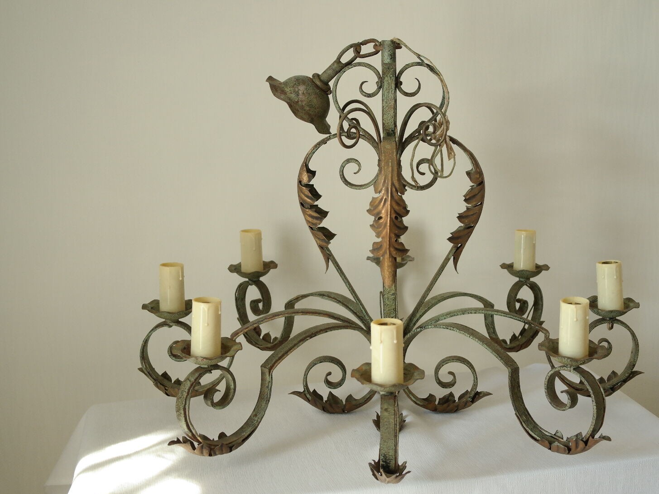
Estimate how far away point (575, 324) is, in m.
1.01
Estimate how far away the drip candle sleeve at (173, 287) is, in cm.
120.7
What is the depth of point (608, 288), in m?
1.19
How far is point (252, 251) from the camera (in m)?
1.37
